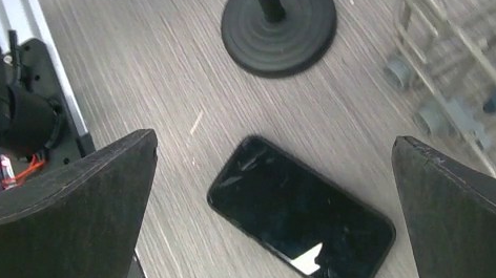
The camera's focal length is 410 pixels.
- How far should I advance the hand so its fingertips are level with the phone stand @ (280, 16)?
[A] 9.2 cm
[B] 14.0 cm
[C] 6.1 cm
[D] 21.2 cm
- D
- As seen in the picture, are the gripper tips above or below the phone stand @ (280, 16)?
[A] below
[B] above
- A
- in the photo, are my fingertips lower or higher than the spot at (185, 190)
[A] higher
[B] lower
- A
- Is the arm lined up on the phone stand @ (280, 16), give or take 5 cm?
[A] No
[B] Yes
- A
